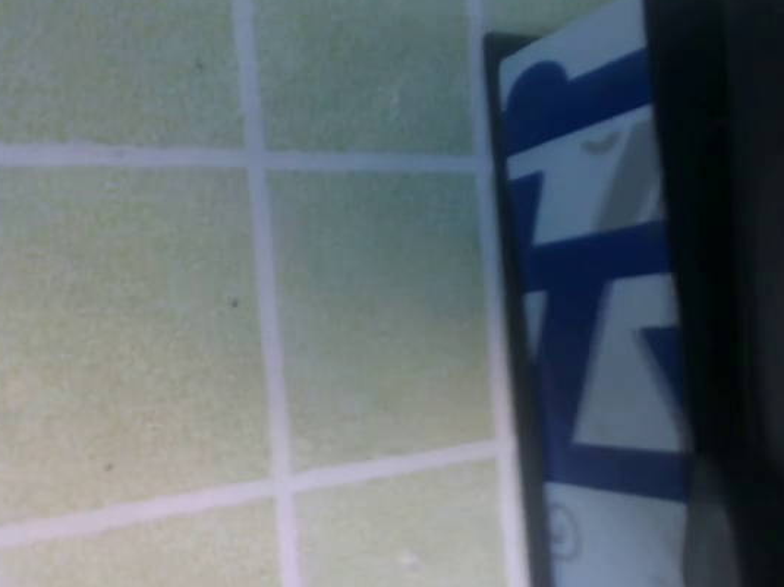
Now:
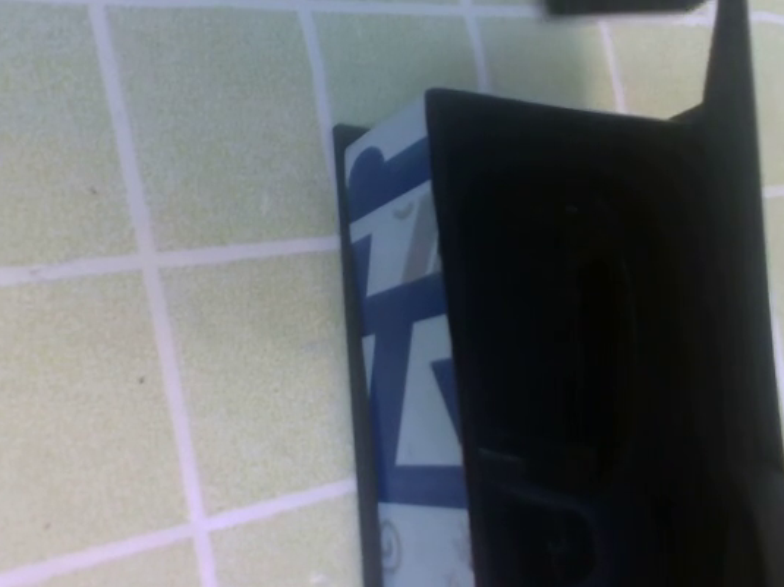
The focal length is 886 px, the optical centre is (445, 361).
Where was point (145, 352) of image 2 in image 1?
[242, 269]
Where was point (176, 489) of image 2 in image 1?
[261, 438]
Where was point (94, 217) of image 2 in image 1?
[197, 96]
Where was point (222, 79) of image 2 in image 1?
out of view
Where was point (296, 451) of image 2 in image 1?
[400, 408]
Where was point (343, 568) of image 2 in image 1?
[438, 550]
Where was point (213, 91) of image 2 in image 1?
out of view
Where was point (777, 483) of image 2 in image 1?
on the gripper
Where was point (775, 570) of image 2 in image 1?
on the gripper
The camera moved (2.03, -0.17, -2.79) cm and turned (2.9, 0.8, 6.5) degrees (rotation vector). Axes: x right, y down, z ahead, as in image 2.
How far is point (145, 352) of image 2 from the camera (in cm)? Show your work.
Same point in image 1: (242, 269)
Lens distortion: small
Corrected for the turn = (242, 269) rotated by (-2.9, -0.8, -6.5) degrees = (223, 338)
Shift in x = 223 - 145 = 78 px
Pixels from centre = 223 - 445 = -222 px
Depth = (focal length * move right - pixels from centre * move ahead) / shift = (886 * 2.03 - (-222) * (-2.79)) / 78 = (1798.58 - 619.38) / 78 = 1179.2 / 78 = 15.1 cm
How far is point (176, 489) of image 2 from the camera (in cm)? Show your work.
Same point in image 1: (261, 438)
Lens distortion: small
Corrected for the turn = (261, 438) rotated by (-2.9, -0.8, -6.5) degrees = (259, 505)
Shift in x = 259 - 176 = 83 px
Pixels from centre = 259 - 445 = -186 px
Depth = (focal length * move right - pixels from centre * move ahead) / shift = (886 * 2.03 - (-186) * (-2.79)) / 83 = (1798.58 - 518.94) / 83 = 1279.64 / 83 = 15.4 cm
